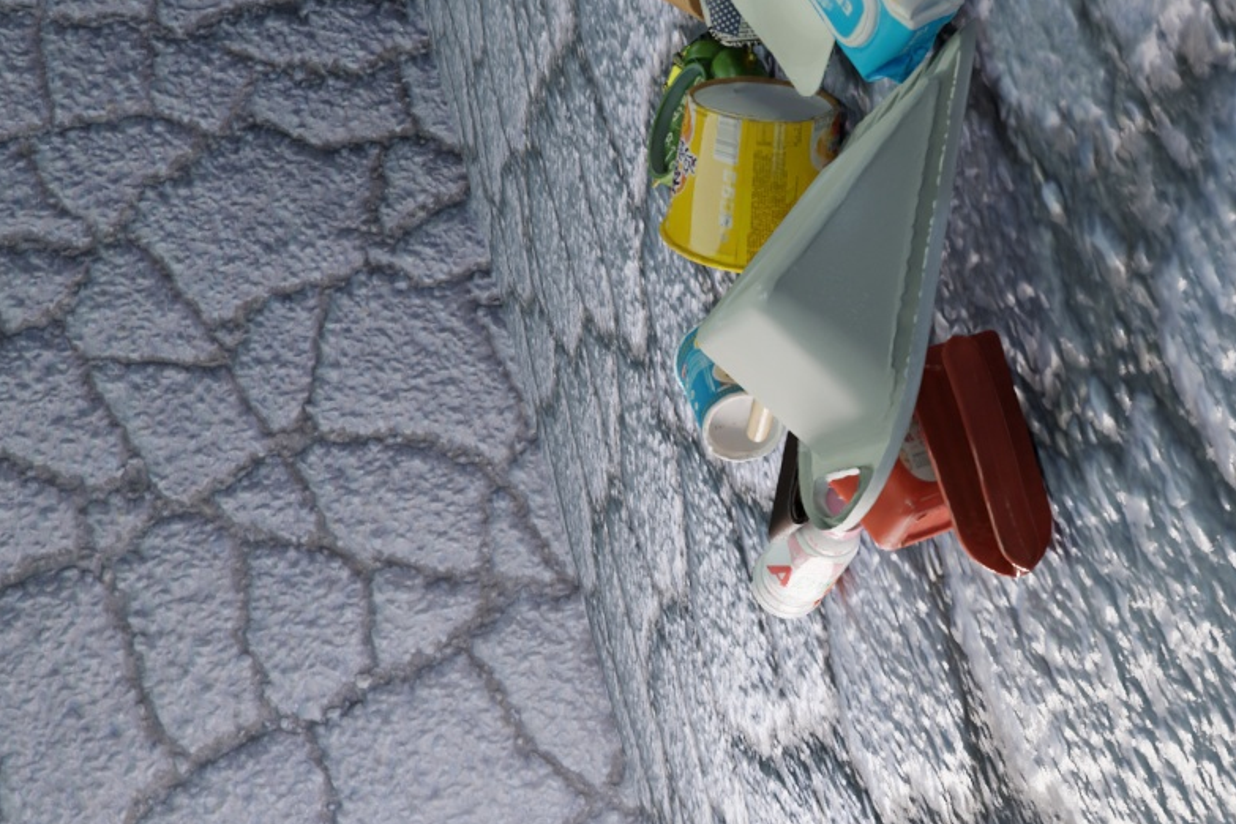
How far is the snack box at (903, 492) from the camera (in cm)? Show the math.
Endpoints: (913, 420), (888, 550)
Actual span ≈ 8.5 cm
Span in the image = √((913 − 888)² + (550 − 420)²) = 132 px
Focal length ≈ 1450 px
Depth = focal length × actual span ÷ span in the image = 1450 × 8.5 ÷ 132 = 93.4 cm
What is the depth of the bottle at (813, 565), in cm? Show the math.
Endpoints: (858, 527), (791, 619)
Actual span ≈ 9.6 cm
Span in the image = √((858 − 791)² + (619 − 527)²) = 114 px
Depth = focal length × actual span ÷ span in the image = 1450 × 9.6 ÷ 114 = 122.1 cm
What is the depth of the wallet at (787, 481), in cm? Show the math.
Endpoints: (791, 434), (770, 541)
Actual span ≈ 8.5 cm
Span in the image = √((791 − 770)² + (541 − 434)²) = 109 px
Depth = focal length × actual span ÷ span in the image = 1450 × 8.5 ÷ 109 = 113.1 cm
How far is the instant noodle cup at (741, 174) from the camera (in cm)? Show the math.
Endpoints: (773, 78), (731, 272)
Actual span ≈ 14.3 cm
Span in the image = √((773 − 731)² + (272 − 78)²) = 198 px
Depth = focal length × actual span ÷ span in the image = 1450 × 14.3 ÷ 198 = 104.7 cm
